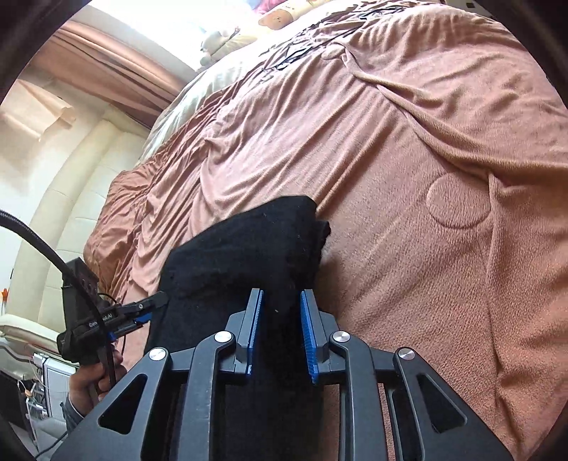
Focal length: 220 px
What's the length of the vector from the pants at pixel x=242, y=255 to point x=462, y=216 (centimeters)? 15.3 cm.
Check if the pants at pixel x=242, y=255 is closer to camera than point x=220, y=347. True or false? False.
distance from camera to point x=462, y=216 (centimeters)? 10.7 cm.
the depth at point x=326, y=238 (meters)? 0.161 m.
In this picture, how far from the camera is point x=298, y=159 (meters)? 0.234 m.
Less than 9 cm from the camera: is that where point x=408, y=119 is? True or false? False.
